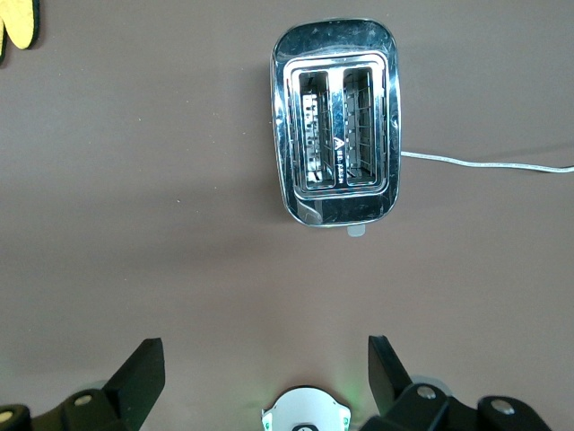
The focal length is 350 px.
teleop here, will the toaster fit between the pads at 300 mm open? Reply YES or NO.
YES
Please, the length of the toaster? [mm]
I'd put the toaster at 245 mm.
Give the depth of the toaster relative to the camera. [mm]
That's 424 mm.
